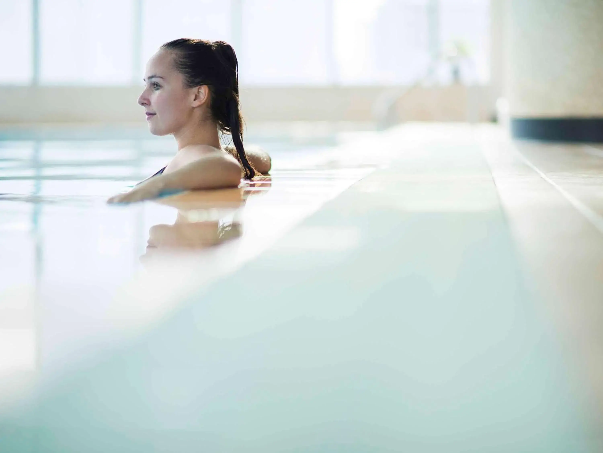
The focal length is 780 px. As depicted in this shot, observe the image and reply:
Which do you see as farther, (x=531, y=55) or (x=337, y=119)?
(x=337, y=119)

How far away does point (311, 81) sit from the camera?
15.5m

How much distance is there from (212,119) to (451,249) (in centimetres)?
134

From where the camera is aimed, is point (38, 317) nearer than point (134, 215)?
Yes

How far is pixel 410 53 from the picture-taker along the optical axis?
48.6 feet

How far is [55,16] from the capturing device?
49.0 ft

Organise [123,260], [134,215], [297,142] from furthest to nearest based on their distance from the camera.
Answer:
[297,142], [134,215], [123,260]

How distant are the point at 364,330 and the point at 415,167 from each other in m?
2.84

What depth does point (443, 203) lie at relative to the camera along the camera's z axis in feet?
6.71

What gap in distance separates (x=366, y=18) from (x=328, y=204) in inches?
538

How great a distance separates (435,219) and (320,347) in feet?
3.37

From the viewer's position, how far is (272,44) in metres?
15.3

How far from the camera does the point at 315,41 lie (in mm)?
15352

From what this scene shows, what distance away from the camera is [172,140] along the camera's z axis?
7973mm

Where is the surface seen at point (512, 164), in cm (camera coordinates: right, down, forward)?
(96, -28, 354)

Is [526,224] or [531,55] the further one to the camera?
[531,55]

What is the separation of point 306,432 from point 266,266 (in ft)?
1.93

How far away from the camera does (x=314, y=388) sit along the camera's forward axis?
2.11 ft

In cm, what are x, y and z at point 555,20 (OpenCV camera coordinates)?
(187, -152, 572)

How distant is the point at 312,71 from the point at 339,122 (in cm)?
141

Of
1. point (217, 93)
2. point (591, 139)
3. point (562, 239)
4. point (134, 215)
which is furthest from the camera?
point (591, 139)

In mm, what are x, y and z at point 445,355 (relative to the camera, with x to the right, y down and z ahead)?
(133, 119, 716)

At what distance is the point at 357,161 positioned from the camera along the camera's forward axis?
4055 mm
